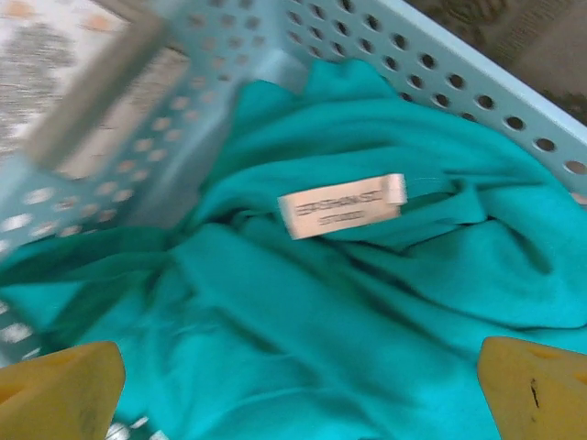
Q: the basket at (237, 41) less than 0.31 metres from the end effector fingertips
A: yes
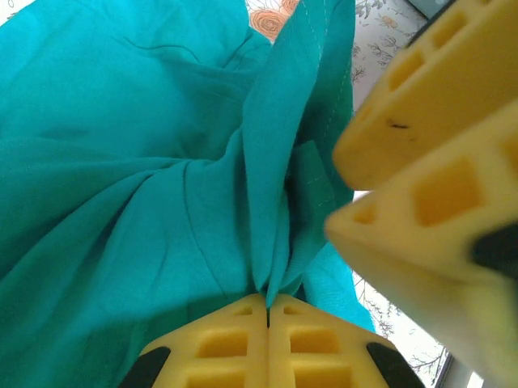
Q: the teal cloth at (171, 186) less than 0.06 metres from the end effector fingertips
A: yes
